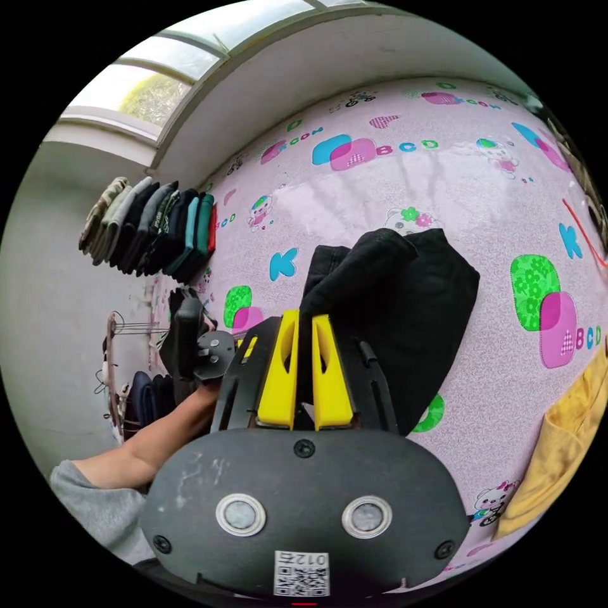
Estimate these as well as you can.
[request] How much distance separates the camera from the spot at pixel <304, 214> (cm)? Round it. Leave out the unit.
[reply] 53
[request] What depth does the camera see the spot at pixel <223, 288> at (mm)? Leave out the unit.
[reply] 729
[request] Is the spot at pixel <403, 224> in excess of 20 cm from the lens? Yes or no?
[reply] Yes.
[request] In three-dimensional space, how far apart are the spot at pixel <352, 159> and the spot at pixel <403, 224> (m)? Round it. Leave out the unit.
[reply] 0.32
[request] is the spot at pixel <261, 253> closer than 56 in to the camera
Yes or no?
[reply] Yes.
